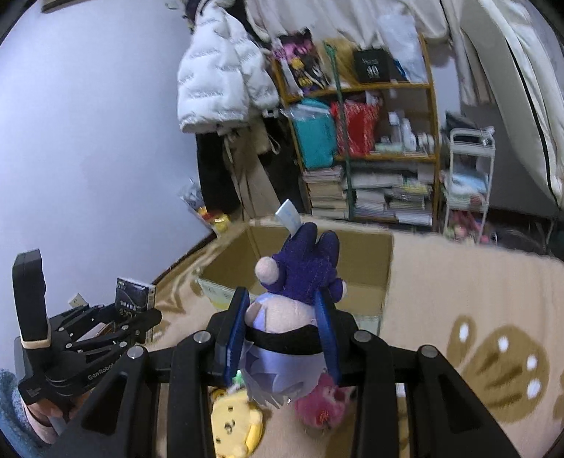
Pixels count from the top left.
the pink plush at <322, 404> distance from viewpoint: 18 centimetres
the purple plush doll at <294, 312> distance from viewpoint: 11 centimetres
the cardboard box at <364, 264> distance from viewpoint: 33 centimetres
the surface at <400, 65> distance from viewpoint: 66 centimetres
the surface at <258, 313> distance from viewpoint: 11 centimetres
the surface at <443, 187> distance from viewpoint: 78 centimetres
